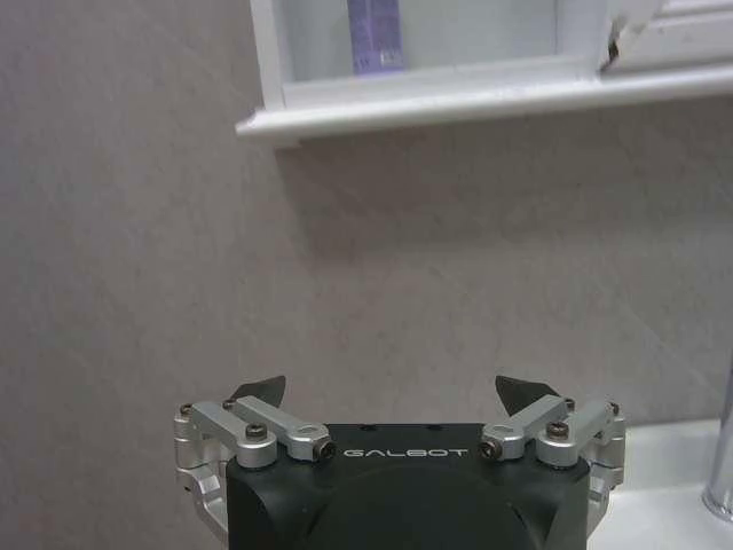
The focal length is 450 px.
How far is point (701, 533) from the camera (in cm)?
47.3
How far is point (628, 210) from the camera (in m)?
0.489
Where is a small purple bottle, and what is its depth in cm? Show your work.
Location: (375, 17)
Endpoints: (352, 38), (400, 33)
Span in pixels = sqrt((400 - 352)^2 + (38 - 33)^2) = 48 px
Real span ≈ 4.1 cm
Depth = focal length * real span / span in pixels = 450 * 4.1 / 48 = 38.4 cm
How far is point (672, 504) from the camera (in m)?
0.507
